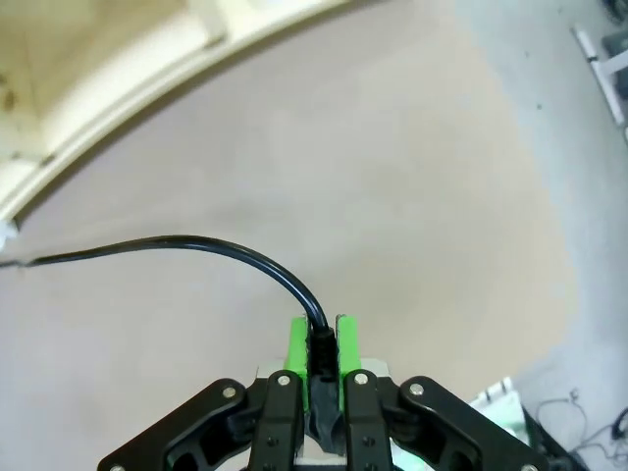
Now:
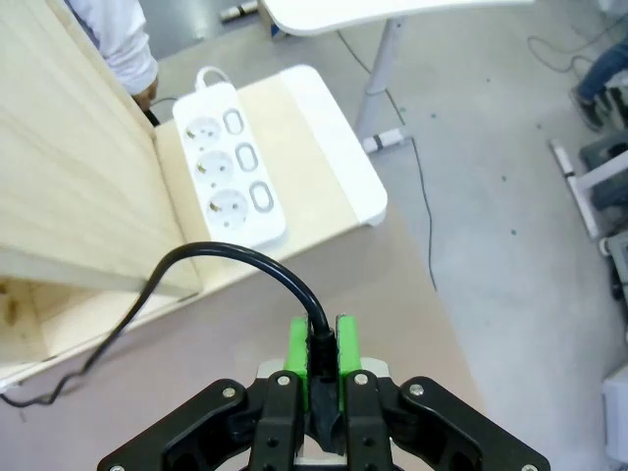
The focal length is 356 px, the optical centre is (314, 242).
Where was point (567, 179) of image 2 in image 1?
[591, 63]
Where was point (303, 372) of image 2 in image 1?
on the gripper
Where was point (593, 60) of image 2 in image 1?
out of view
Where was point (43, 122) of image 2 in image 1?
out of view
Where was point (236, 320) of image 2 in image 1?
[267, 87]
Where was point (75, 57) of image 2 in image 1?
out of view
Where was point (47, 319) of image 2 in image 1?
[48, 112]
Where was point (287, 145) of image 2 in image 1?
out of view
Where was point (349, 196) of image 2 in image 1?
out of view
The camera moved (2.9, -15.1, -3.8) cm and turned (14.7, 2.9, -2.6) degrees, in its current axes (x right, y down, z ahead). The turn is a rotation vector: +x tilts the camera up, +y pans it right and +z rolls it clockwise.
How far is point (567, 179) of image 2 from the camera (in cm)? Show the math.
In image 1: (591, 63)
Lens distortion: too large to triangulate
Depth: about 142.4 cm
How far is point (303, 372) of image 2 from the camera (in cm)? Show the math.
In image 1: it moves with the camera, so can't triangulate
Depth: about 11.0 cm
